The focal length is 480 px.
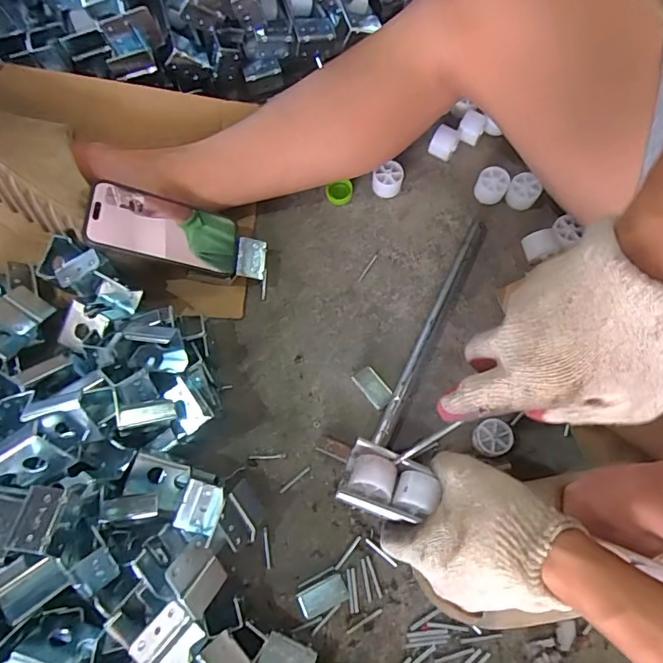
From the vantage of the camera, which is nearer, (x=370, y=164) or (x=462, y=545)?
(x=462, y=545)

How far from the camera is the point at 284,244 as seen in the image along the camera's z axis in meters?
0.56

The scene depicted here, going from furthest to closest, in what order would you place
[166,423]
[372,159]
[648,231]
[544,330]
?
[372,159]
[166,423]
[544,330]
[648,231]

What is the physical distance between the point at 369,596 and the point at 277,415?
194mm

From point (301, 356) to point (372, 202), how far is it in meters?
0.20

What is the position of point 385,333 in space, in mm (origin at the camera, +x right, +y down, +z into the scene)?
(59, 2, 530)

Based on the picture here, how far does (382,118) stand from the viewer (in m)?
0.50

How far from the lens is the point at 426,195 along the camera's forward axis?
0.57m

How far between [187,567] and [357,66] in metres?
0.49

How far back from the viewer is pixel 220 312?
0.54 metres

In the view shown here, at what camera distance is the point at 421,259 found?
555mm

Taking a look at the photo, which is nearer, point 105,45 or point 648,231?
point 648,231

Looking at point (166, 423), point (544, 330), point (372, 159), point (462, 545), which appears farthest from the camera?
point (372, 159)

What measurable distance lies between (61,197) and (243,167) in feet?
0.59

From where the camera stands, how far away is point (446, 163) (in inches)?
22.94

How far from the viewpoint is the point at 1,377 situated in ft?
1.40

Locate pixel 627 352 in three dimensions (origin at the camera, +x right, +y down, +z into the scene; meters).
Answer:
(0.131, 0.009, 0.214)

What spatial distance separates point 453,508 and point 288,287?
0.30 metres

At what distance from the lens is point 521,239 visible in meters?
0.55

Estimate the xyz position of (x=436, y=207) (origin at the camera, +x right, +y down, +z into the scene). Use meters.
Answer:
(0.123, -0.146, 0.569)

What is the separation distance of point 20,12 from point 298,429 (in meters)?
0.56

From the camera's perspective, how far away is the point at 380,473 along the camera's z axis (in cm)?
36.7

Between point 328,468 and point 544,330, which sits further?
point 328,468
